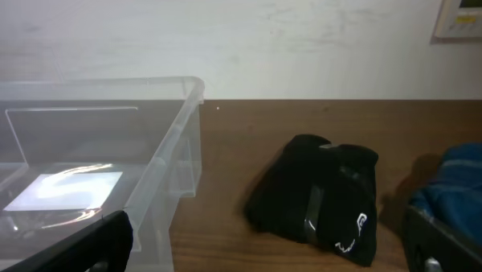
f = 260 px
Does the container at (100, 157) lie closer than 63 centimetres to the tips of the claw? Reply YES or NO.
YES

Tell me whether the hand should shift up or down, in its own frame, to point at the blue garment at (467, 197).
down

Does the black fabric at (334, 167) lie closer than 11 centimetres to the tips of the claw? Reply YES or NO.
NO

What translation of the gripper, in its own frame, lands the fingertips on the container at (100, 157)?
left: 24.2 centimetres; down: 13.6 centimetres; forward: 27.6 centimetres

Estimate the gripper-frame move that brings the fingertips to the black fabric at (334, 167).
right: 9.3 centimetres; down: 9.8 centimetres; forward: 19.1 centimetres

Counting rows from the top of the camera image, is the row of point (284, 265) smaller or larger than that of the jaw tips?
larger

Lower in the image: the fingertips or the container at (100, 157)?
the fingertips

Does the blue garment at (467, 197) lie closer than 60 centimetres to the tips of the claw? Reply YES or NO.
YES

